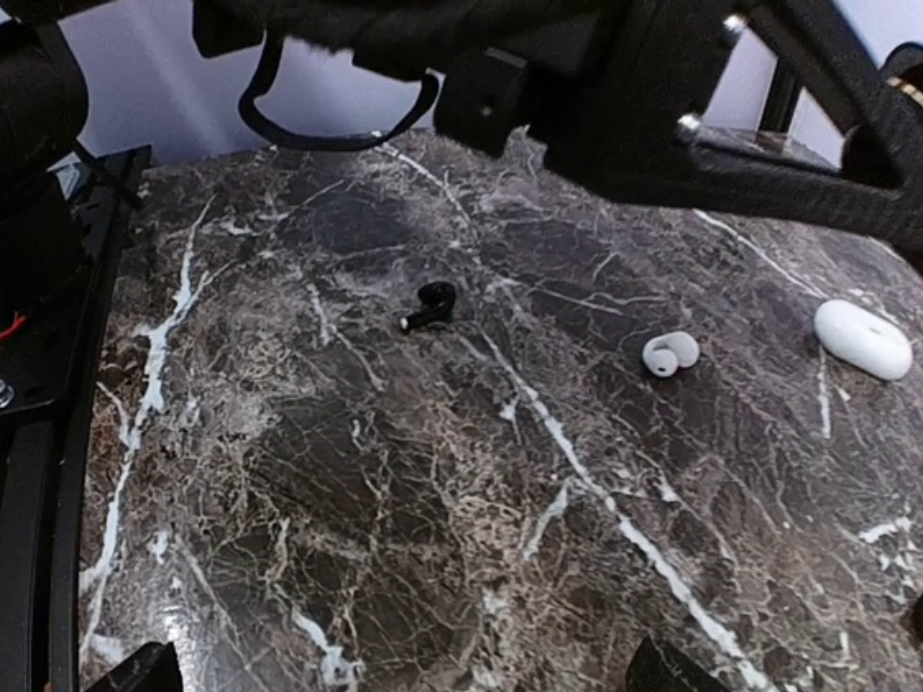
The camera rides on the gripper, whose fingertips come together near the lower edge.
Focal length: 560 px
Q: Are my finger tips less than 10 cm off from the black earbud at (439, 295)? (Y/N)
A: N
Q: In which direction and by how much should the end effector translate sideways to align with the small rounded white earbud at (669, 352)? Roughly is fine.
A: right: 12 cm
Q: Tell me whether the jaws would still fall short of the small rounded white earbud at (669, 352) once pushed 22 cm along their axis. (Y/N)
A: N
